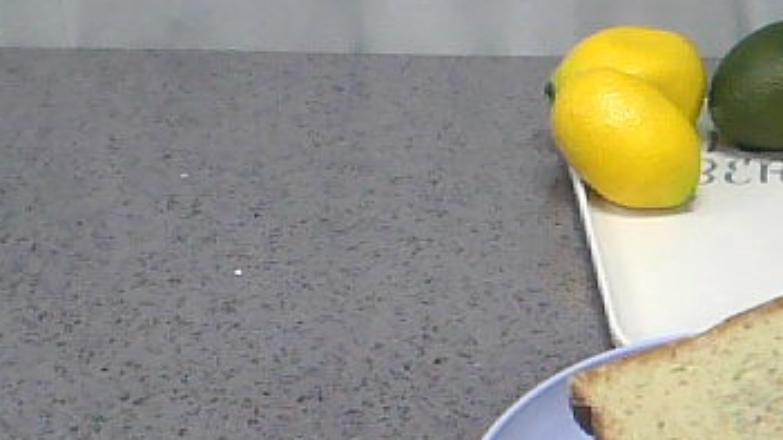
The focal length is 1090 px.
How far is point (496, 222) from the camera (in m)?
0.530
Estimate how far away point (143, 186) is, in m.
0.550
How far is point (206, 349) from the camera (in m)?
0.436
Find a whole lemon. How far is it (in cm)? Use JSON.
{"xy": [623, 135], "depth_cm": 51.2}
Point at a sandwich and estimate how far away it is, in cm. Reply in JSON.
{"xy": [741, 434], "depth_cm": 30.4}
